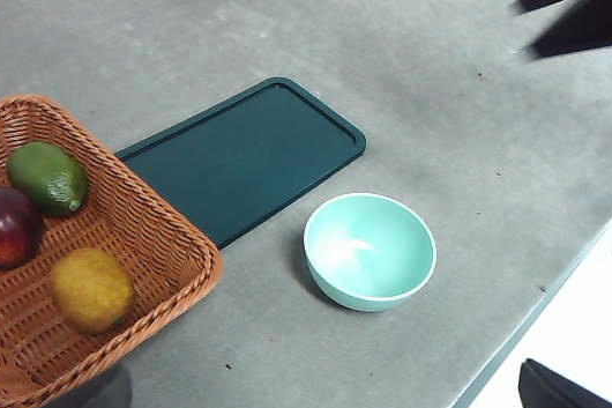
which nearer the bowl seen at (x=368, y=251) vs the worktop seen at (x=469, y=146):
bowl
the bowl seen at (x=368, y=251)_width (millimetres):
118
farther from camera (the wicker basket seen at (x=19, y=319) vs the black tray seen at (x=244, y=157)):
black tray
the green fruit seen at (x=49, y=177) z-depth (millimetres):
453
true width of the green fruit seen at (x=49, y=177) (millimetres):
51
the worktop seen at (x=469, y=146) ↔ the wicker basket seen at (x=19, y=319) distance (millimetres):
514
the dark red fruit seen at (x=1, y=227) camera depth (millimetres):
417
